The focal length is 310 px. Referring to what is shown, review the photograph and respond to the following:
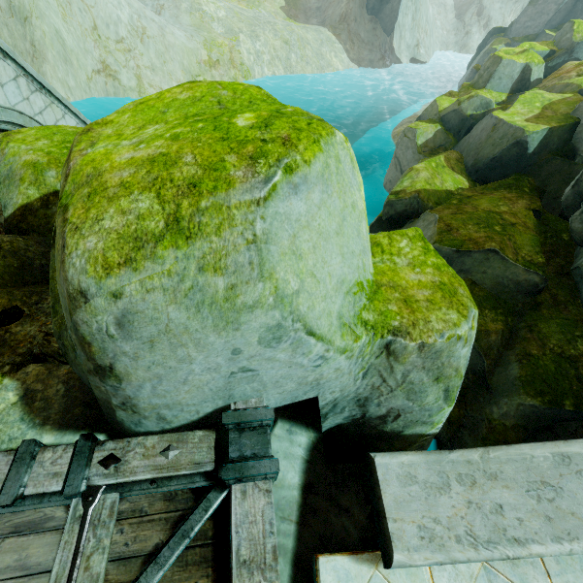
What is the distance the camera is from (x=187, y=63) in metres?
30.9

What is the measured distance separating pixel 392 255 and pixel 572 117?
1759cm

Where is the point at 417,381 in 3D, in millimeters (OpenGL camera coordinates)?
(1375, -982, -3373)

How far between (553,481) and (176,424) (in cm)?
319

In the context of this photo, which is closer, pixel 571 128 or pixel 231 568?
pixel 231 568

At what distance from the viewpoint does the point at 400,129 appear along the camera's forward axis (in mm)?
28006

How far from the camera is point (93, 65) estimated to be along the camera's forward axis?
84.5 ft

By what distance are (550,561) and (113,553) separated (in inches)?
131

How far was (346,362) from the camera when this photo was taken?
3043 mm

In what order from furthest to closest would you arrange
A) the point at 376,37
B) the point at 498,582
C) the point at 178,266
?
the point at 376,37
the point at 498,582
the point at 178,266

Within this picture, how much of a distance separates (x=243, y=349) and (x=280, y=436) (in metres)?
1.16

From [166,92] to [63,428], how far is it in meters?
3.50

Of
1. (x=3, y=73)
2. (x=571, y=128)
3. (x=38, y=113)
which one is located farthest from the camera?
(x=571, y=128)

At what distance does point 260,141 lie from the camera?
226 centimetres

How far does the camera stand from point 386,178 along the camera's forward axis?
21.5 m

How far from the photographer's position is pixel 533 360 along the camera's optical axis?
8935mm

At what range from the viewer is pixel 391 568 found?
2163 millimetres

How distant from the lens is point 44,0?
22611 millimetres

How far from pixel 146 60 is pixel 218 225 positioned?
35.9 meters

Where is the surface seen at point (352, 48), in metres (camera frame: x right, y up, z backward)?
(8.81, 34.86, -44.53)

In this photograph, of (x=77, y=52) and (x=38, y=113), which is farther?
(x=77, y=52)

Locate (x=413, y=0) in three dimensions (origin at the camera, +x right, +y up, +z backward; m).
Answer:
(18.75, 44.58, -47.40)

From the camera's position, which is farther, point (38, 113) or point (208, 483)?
point (38, 113)
